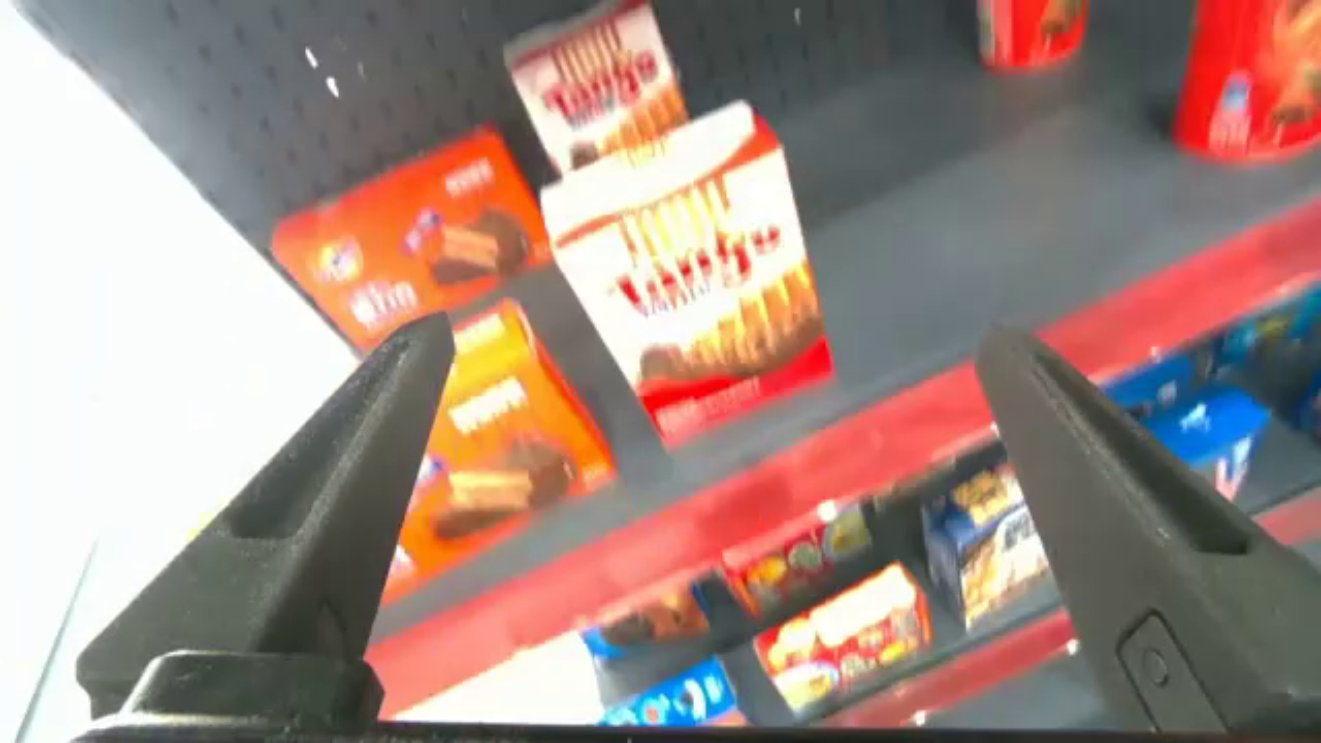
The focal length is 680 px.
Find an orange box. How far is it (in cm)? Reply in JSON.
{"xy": [405, 246], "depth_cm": 47.0}
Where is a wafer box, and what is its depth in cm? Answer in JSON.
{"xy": [671, 217], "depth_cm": 25.4}
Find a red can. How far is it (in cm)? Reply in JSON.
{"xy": [1028, 29], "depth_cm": 45.6}
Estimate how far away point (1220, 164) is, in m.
0.36
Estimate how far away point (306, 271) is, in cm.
46.0
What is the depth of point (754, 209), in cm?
26.7
